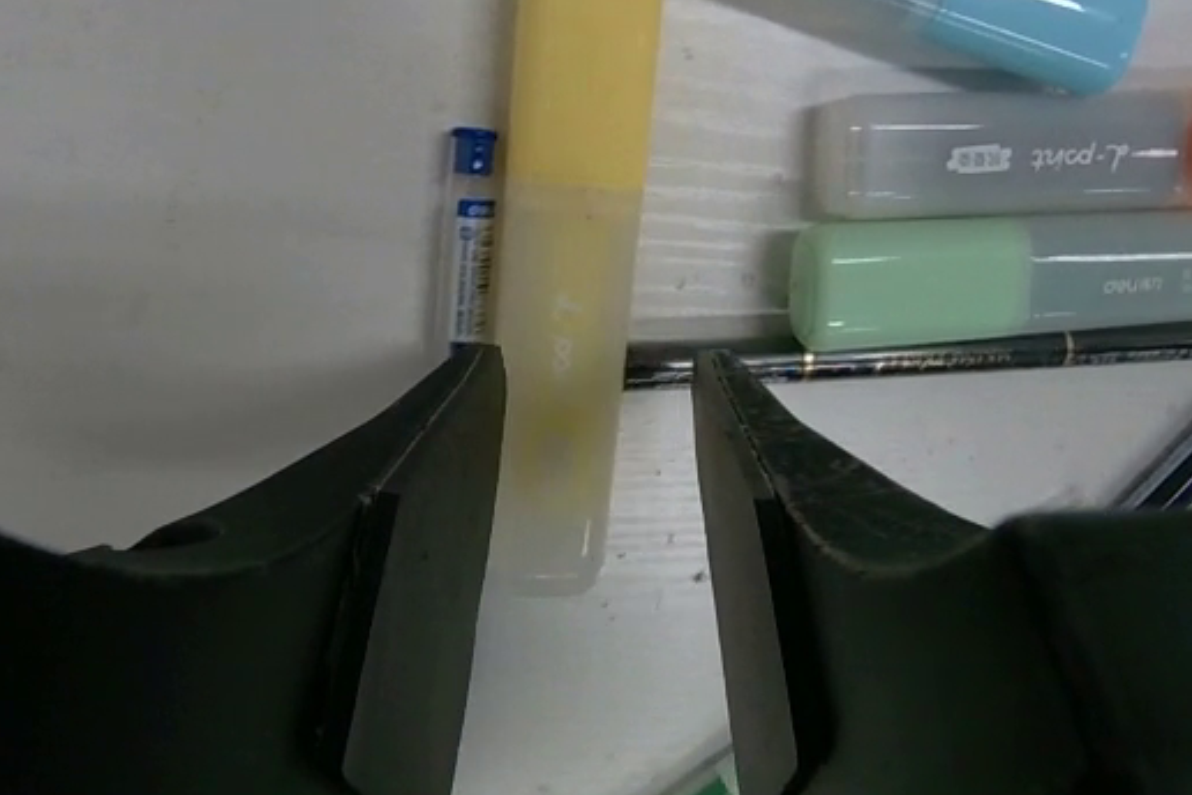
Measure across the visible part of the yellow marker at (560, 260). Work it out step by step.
True size: about 2.3 cm
Edge pixels: (499, 254), (632, 269)
Size in the image = sqrt((632 - 499)^2 + (269 - 254)^2) = 134 px
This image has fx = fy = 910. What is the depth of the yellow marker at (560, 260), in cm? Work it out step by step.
Depth = focal length * true size / size in the image = 910 * 2.3 / 134 = 15.6 cm
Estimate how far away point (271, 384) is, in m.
0.160
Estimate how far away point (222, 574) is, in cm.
5.0
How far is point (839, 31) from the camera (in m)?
0.171
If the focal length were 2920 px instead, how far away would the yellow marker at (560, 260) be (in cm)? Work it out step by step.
Depth = focal length * true size / size in the image = 2920 * 2.3 / 134 = 50.1 cm
